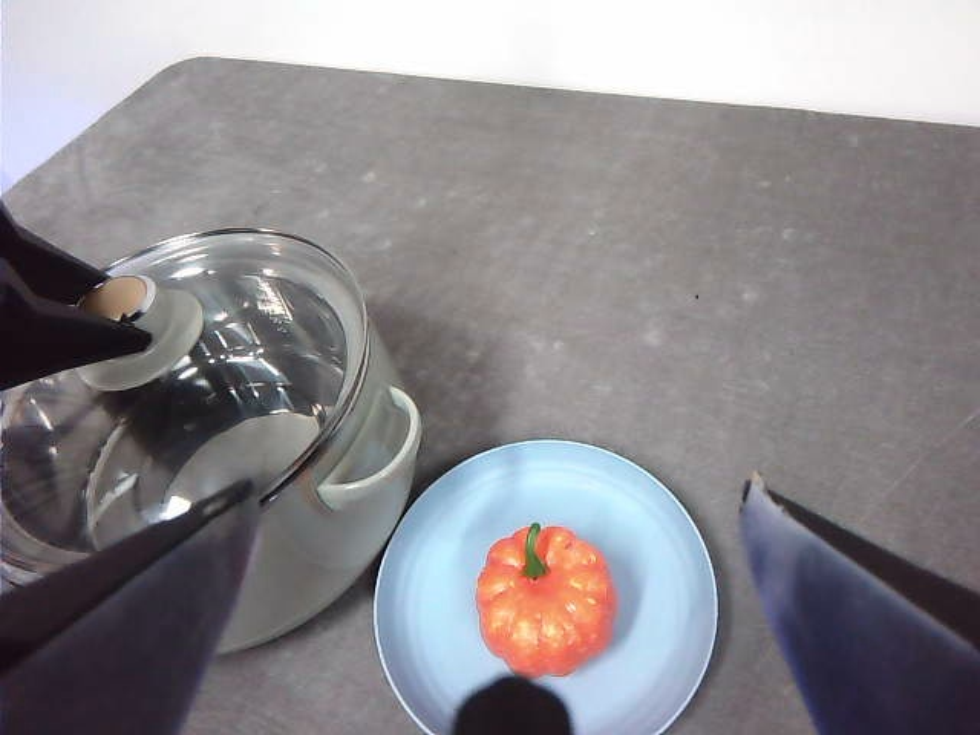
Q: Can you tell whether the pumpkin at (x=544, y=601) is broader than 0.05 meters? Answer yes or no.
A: Yes.
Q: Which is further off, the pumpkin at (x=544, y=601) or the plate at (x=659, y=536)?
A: The plate.
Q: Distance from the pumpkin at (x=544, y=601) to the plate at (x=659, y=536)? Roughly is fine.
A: 10 centimeters.
